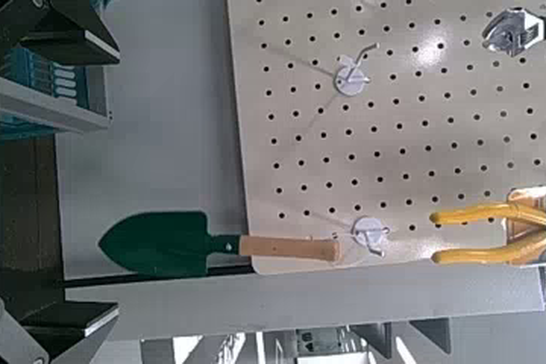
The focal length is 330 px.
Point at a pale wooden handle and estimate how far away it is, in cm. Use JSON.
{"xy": [264, 246], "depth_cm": 30.3}
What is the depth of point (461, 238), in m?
0.363
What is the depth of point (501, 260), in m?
0.280
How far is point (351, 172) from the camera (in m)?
0.375
